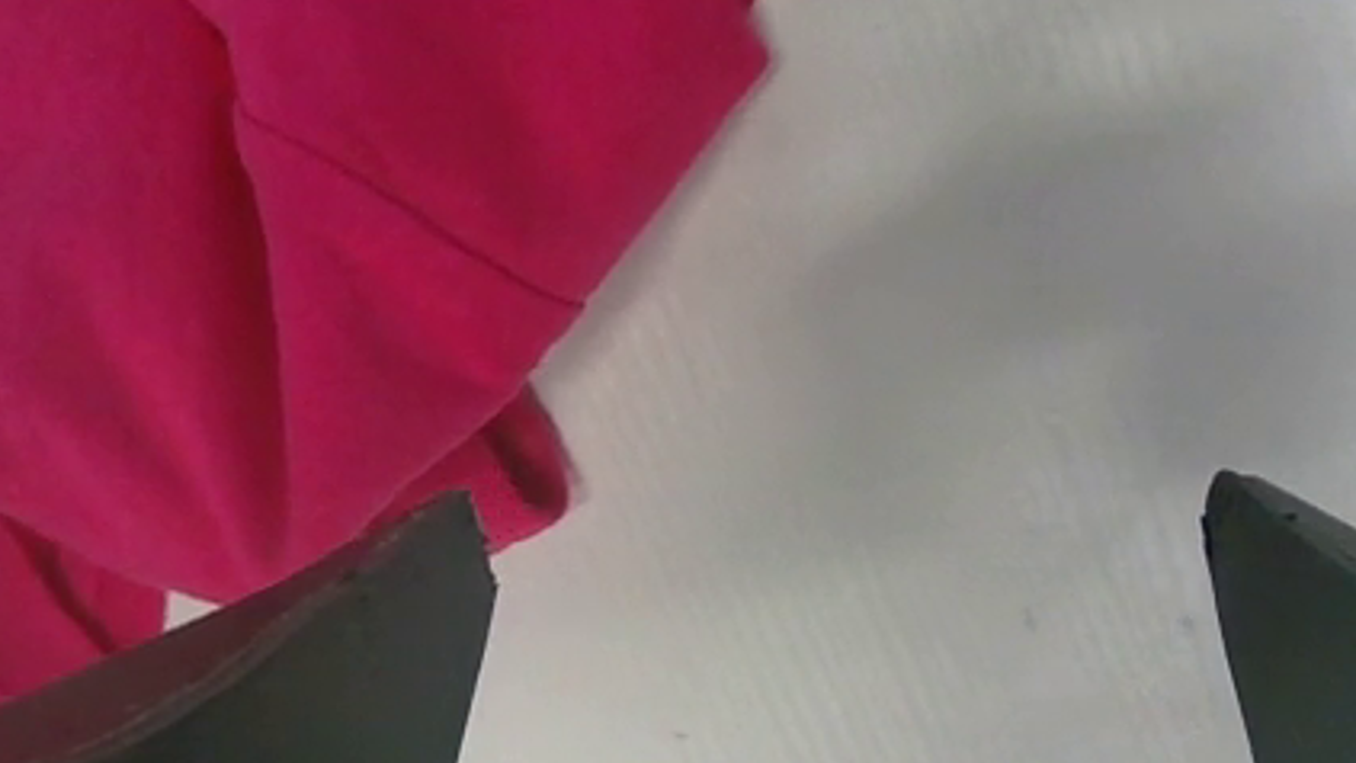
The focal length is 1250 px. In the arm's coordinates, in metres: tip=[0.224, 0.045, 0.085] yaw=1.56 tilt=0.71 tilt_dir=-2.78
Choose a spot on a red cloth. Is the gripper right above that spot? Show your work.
Red cloth: pixel (232, 190)
Going straight down, the gripper lands at: (984, 353)
Error right in the picture ≈ -0.129 m
Error up in the picture ≈ 0.030 m
Picture right, in the arm's axes = (cos(yaw), sin(yaw)) = (cos(1.56), sin(1.56)) = (0.011, 1.000)
Picture up, in the arm's axes = (-sin(yaw), cos(yaw)) = (-1.000, 0.011)
Move = error right × picture right + error up × picture up = -0.129 × (0.011, 1.000) + 0.030 × (-1.000, 0.011) = (-0.031, -0.129) m
Goal = tip + move = (0.224, 0.045) + (-0.031, -0.129) = (0.193, -0.084) m
Length of the move = √((-0.031)² + (-0.129)²) = 0.133 m
Lined up (within 0.02 m)? 0.133 ≥ 0.02, so no
